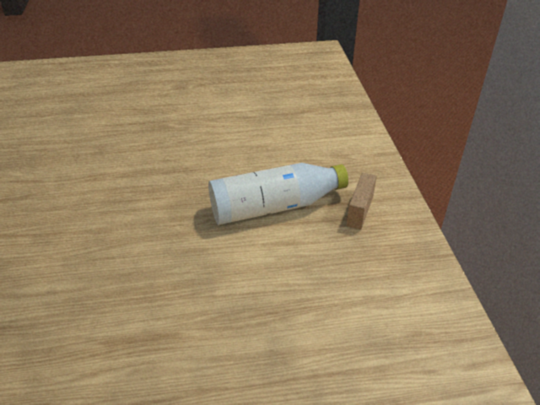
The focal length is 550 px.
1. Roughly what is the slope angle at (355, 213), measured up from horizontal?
90°
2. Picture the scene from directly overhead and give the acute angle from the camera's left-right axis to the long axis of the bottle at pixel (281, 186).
18°
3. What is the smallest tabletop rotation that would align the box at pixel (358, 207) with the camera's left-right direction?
70°
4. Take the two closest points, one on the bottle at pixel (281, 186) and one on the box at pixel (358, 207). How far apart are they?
1.2cm
